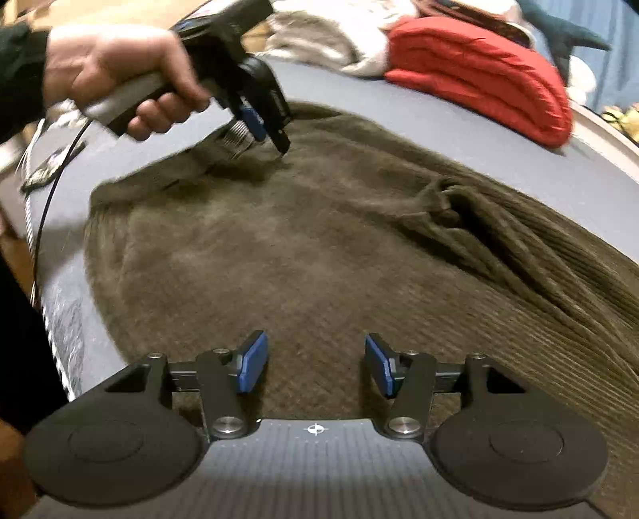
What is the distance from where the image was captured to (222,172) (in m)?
0.298

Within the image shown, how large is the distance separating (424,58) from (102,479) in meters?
0.946

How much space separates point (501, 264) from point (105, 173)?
497mm

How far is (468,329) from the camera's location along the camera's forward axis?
176 millimetres

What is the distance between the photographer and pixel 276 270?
21.2cm

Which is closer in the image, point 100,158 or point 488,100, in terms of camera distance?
point 100,158

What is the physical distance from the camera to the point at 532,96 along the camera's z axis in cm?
50.3

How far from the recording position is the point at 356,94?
2.204 feet

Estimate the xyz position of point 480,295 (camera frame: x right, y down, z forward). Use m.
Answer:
(0.119, 0.020, 0.194)

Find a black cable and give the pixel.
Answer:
[52, 191]

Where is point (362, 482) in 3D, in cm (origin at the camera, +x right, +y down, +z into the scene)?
(0.8, 3.8, 4.2)

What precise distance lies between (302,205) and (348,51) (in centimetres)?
80.7

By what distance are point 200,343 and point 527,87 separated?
0.833 metres

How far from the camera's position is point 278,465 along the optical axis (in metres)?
0.046

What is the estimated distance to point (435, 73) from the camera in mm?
669

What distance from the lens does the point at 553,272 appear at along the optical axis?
206mm

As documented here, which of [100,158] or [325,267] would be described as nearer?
[325,267]

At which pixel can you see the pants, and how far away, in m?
(300, 248), 0.227 m
